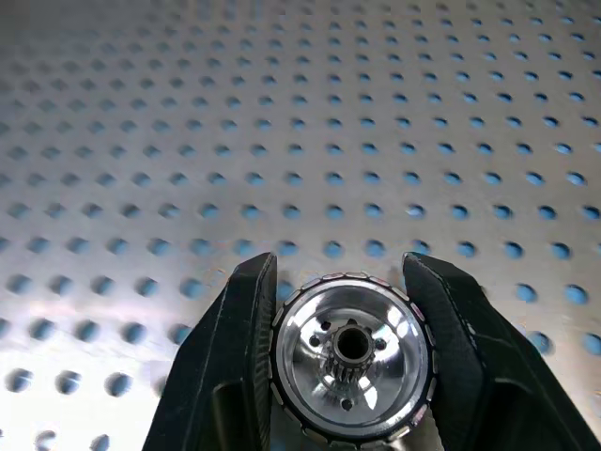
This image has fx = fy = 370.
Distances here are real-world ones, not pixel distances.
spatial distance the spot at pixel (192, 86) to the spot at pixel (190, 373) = 15.5 cm
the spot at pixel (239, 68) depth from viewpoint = 18.5 cm
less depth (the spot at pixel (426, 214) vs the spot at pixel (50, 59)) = the spot at pixel (426, 214)
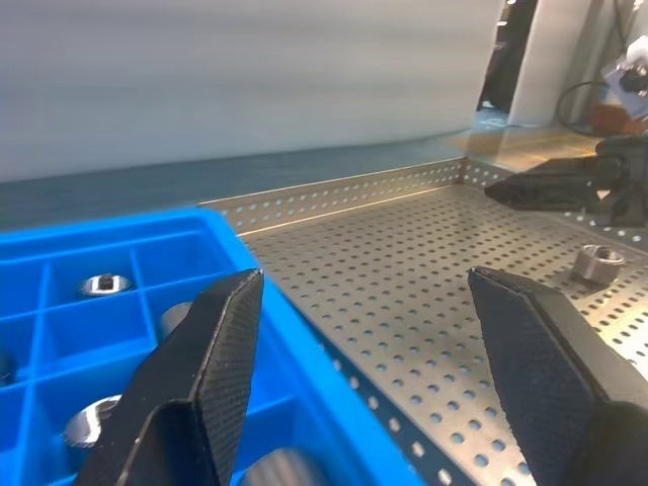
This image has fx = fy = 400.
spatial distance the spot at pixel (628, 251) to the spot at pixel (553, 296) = 42.4 cm
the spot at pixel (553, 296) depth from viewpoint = 8.1 cm
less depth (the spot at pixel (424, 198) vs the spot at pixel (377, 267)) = the spot at pixel (377, 267)
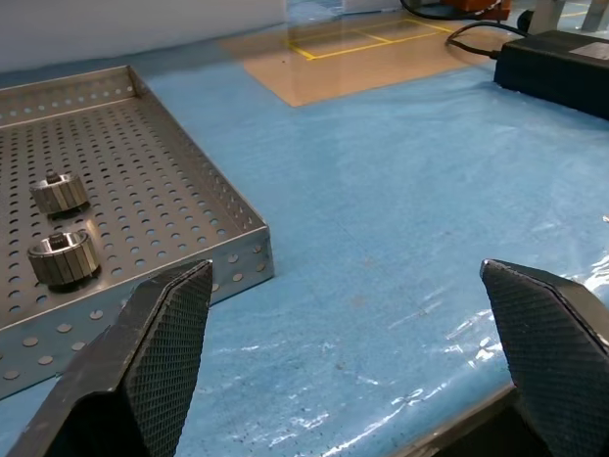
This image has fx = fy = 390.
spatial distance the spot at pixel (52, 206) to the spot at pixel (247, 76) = 34.2 cm
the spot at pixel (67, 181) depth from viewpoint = 30.0 cm
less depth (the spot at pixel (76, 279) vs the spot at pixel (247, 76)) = the spot at pixel (76, 279)
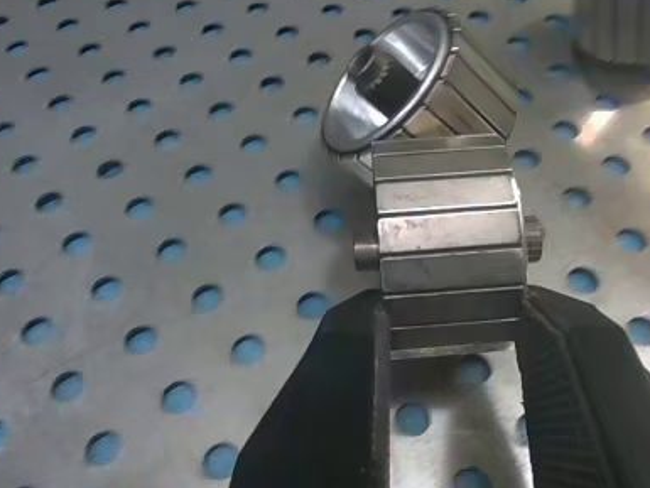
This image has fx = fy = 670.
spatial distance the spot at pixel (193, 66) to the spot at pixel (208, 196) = 4.8 cm
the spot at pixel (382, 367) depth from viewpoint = 7.9 cm
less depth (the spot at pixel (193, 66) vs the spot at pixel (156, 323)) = the spot at pixel (156, 323)
